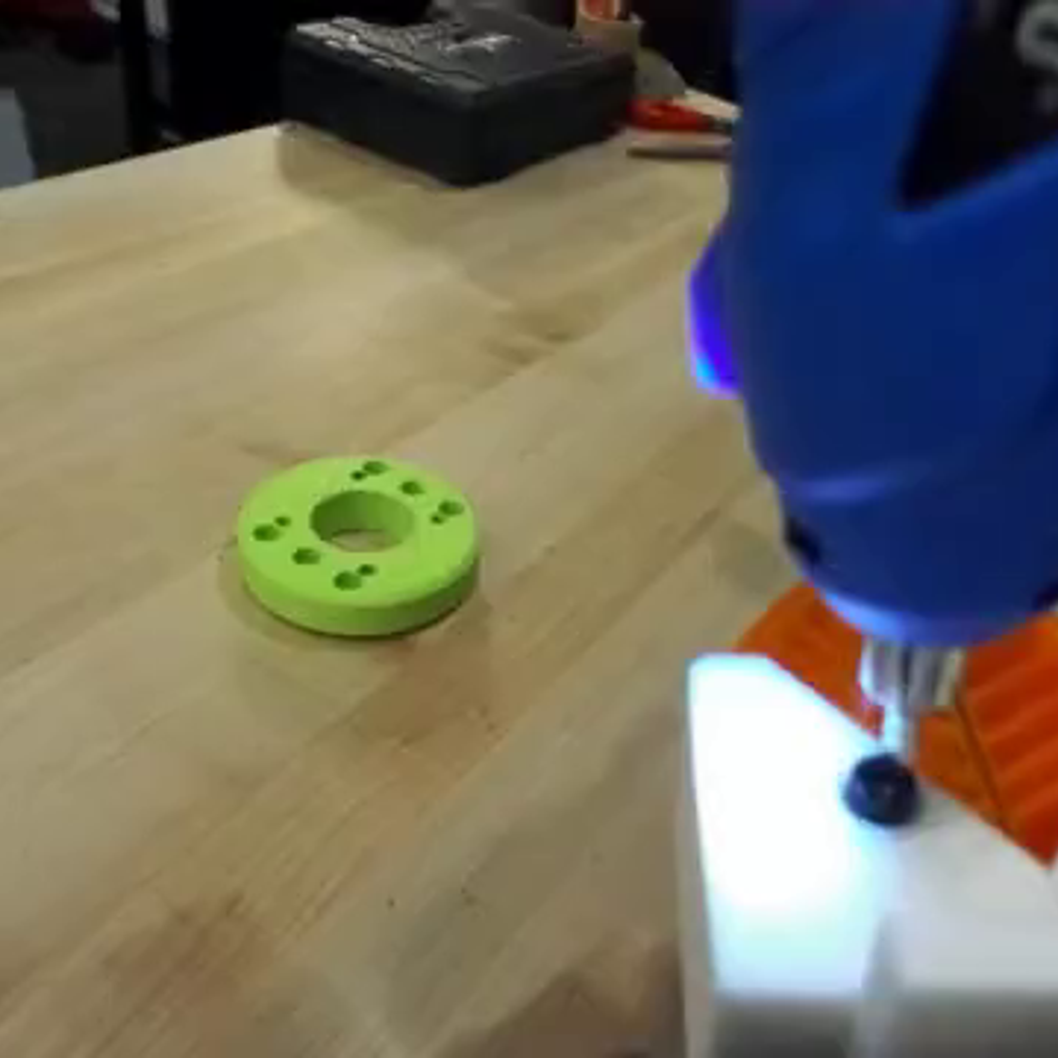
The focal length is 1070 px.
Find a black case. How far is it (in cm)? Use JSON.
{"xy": [468, 92], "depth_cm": 69.1}
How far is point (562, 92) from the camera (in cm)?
76.7
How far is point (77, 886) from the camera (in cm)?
28.8
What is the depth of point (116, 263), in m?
0.553
